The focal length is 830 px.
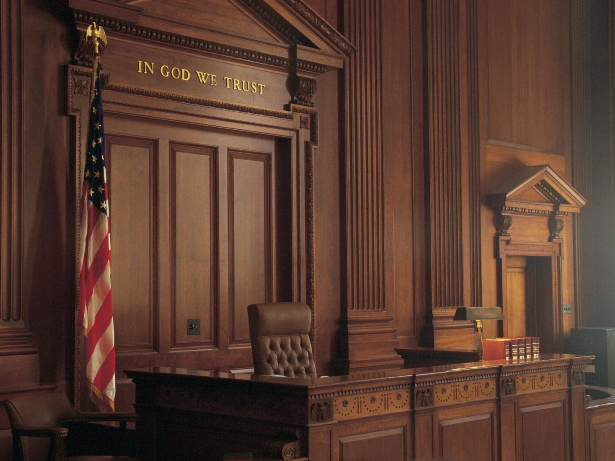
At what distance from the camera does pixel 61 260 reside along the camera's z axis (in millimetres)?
5316

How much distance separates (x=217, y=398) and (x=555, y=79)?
670cm

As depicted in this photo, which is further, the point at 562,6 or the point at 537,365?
the point at 562,6

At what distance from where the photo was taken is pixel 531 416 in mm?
5539

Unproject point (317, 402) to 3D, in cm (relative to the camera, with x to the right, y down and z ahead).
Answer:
(5, 84, 402)

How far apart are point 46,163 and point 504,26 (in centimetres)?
556

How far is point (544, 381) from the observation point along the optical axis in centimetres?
568

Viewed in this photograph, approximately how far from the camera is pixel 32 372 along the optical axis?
508 cm

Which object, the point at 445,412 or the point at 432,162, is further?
the point at 432,162

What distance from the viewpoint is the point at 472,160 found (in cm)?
840

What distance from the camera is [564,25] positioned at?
31.8ft

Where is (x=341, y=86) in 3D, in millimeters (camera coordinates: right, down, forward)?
(298, -1245, 7162)

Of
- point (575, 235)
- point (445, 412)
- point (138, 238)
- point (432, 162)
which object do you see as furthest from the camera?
point (575, 235)

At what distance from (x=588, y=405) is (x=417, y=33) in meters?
3.79

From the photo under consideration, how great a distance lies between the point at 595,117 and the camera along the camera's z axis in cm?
997

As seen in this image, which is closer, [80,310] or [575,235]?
[80,310]

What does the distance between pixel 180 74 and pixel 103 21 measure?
74 cm

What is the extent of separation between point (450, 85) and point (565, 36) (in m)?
2.38

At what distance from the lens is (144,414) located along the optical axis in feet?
15.7

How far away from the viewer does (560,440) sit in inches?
226

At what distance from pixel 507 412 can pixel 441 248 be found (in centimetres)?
282

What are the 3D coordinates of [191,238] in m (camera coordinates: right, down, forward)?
(-0.86, 0.06, 6.15)

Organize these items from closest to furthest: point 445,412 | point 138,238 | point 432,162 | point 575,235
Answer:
point 445,412 → point 138,238 → point 432,162 → point 575,235
